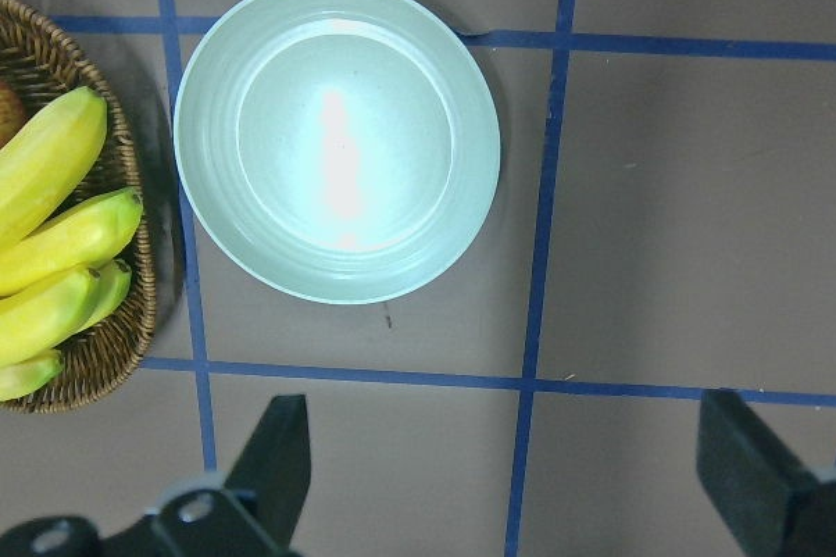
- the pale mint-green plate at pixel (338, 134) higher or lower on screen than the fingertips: Higher
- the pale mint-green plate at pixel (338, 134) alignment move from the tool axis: Left by 9.1 cm and up by 5.6 cm
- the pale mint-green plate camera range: 40.4 cm
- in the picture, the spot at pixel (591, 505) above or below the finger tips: Below
